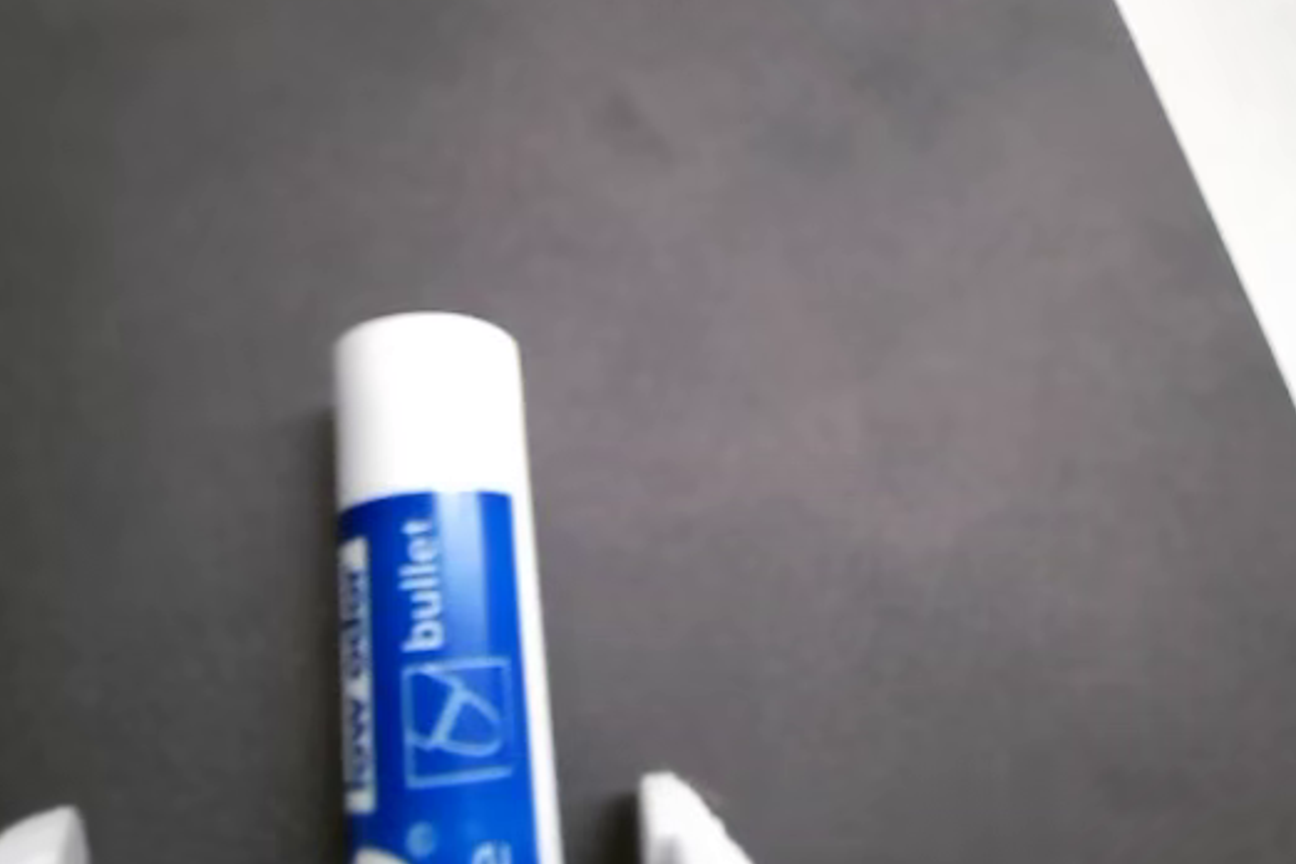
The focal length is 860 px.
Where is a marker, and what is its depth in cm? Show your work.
Position in the image: (450, 780)
Edges: (342, 667), (542, 651)
Apparent size = sqrt((542 - 342)^2 + (667 - 651)^2) = 201 px
Real size ≈ 1.6 cm
Distance from the camera = focal length * real size / apparent size = 860 * 1.6 / 201 = 6.8 cm
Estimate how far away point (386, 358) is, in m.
0.072
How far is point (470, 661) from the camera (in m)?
0.066
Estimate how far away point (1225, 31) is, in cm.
11.1
